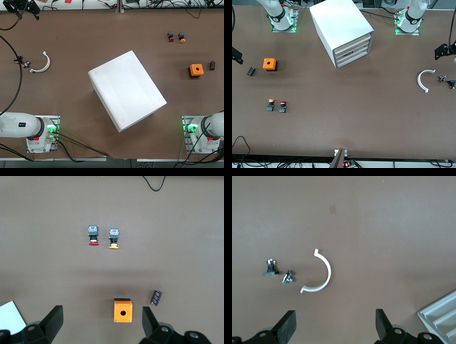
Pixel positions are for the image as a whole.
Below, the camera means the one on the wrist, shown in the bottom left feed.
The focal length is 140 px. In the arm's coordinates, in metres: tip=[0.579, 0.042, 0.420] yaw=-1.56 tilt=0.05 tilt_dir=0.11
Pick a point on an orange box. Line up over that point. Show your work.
Orange box: pixel (123, 310)
Spot straight below the gripper: (110, 268)
Error right in the picture ≈ 0.051 m
Error up in the picture ≈ -0.165 m
Picture right, in the arm's axes = (cos(yaw), sin(yaw)) = (cos(-1.56), sin(-1.56)) = (0.011, -1.000)
Picture up, in the arm's axes = (-sin(yaw), cos(yaw)) = (1.000, 0.011)
Move = error right × picture right + error up × picture up = 0.051 × (0.011, -1.000) + (-0.165) × (1.000, 0.011) = (-0.164, -0.053) m
New position = tip + move = (0.579, 0.042) + (-0.164, -0.053) = (0.415, -0.011) m
Length of the move = √((-0.164)² + (-0.053)²) = 0.172 m
Lined up to begin with (within 0.02 m)? 0.172 ≥ 0.02, so no
